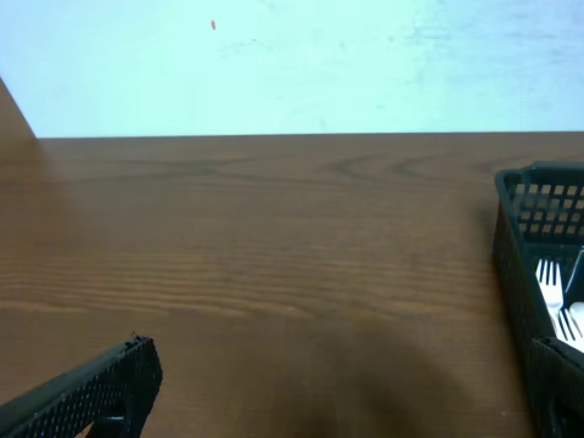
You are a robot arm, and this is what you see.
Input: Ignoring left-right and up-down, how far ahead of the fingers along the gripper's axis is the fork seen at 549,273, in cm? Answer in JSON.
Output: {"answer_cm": 24.8}
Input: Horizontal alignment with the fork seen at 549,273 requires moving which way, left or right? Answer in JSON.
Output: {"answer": "right"}
